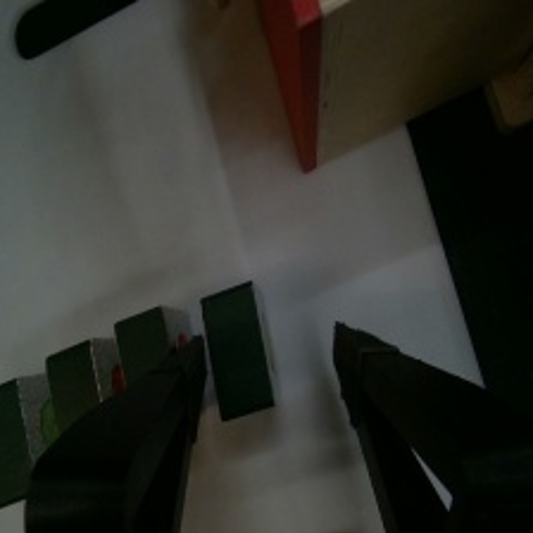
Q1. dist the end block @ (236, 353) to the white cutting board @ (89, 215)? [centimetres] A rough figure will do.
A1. Approximately 11 cm.

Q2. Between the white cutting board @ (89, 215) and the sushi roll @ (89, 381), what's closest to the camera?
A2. The closer one is the sushi roll.

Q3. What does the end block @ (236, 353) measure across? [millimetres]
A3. roughly 19 mm

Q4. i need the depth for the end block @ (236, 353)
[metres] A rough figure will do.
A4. Roughly 0.13 m.

